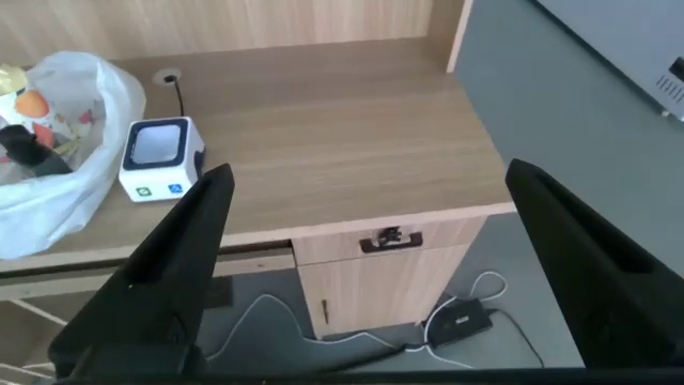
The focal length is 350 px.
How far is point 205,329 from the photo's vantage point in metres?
1.10
